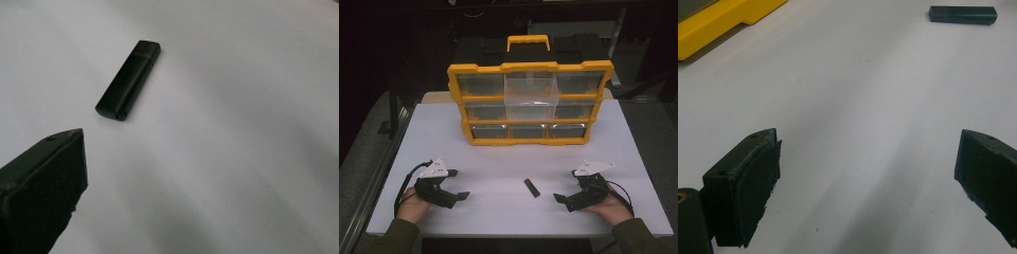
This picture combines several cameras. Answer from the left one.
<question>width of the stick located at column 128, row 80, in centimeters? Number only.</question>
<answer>2</answer>
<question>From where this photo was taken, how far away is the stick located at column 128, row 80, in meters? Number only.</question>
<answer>0.16</answer>
